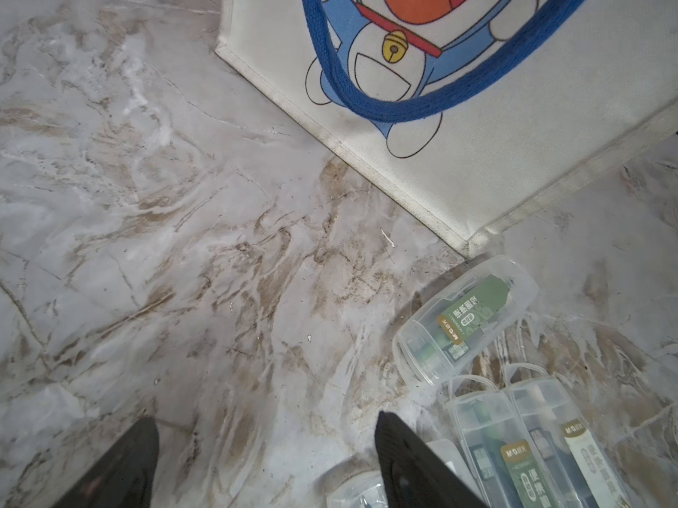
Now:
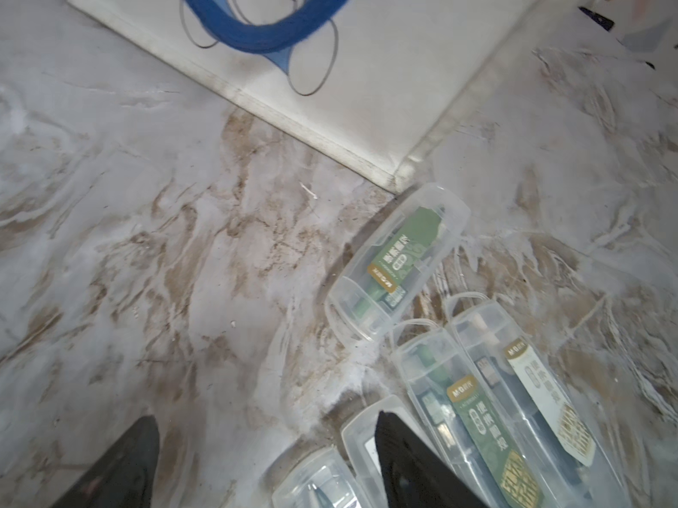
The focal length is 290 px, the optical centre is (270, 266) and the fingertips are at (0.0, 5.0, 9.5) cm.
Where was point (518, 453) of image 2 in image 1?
out of view
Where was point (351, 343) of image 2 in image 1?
[412, 381]
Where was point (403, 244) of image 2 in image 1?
[472, 305]
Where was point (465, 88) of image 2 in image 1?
[555, 181]
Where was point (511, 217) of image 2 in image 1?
[578, 304]
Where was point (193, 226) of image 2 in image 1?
[286, 246]
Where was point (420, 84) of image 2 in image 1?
[511, 170]
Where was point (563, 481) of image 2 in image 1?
out of view
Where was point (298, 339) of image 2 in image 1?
[363, 366]
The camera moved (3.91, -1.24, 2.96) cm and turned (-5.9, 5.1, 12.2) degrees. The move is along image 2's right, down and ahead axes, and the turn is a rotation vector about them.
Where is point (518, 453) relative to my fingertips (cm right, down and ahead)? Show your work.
Same point in image 1: out of view, so can't triangulate
Depth ≈ 16.7 cm
Right of the camera ≈ 14.4 cm
Down from the camera ≈ 10.1 cm
Offset = (right, down, depth) - fingertips = (14.4, 10.1, 16.7) - (0.0, 5.0, 9.5) = (14.4, 5.1, 7.2) cm
Between the fingers? no
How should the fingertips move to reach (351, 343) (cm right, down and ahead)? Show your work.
Same point in image 1: (412, 381)
Lens distortion: small
Without the rotation = (412, 381) rotated by (5.9, -5.1, -12.2) degrees = (394, 317)
Shift in x = 394 - 351 = 43 px
Pixels from centre = 394 - 270 = 124 px
Depth = (focal length * move right - pixels from centre * move ahead) / shift = (290 * 3.91 - 124 * 2.96) / 43 = (1133.9 - 367.04) / 43 = 766.86 / 43 = 17.8 cm
Right of the camera ≈ 5.0 cm
Down from the camera ≈ 4.4 cm
Offset = (right, down, depth) - fingertips = (5.0, 4.4, 17.8) - (0.0, 5.0, 9.5) = (5.0, -0.6, 8.3) cm
Between the fingers? no
